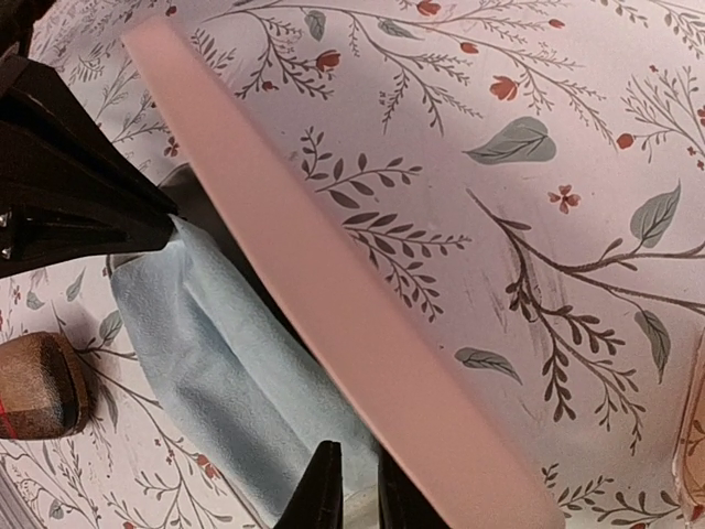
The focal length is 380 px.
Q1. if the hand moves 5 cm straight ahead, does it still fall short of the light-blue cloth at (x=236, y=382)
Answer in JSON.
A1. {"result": false}

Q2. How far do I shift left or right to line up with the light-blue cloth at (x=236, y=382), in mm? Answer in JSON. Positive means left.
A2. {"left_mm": 44}

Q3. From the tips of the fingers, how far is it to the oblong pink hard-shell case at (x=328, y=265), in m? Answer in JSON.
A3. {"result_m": 0.060}

